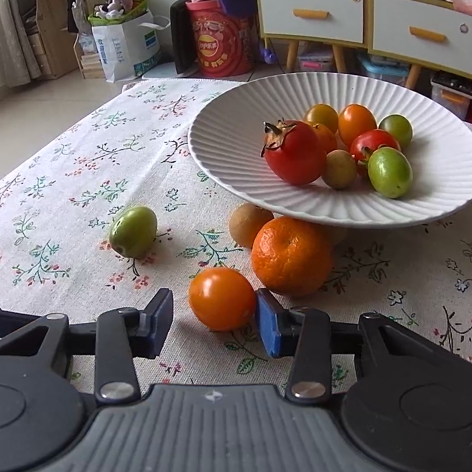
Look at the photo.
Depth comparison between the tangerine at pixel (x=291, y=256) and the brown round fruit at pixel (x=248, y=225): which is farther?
The farther one is the brown round fruit.
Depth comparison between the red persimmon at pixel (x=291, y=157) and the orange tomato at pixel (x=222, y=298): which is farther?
The farther one is the red persimmon.
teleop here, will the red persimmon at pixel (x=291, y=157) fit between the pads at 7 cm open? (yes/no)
yes
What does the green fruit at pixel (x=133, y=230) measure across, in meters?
About 0.027 m.
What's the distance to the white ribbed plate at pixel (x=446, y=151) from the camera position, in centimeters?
Somewhere near 17.8 cm.
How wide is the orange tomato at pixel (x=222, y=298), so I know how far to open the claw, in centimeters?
I'd estimate 2.8 cm.
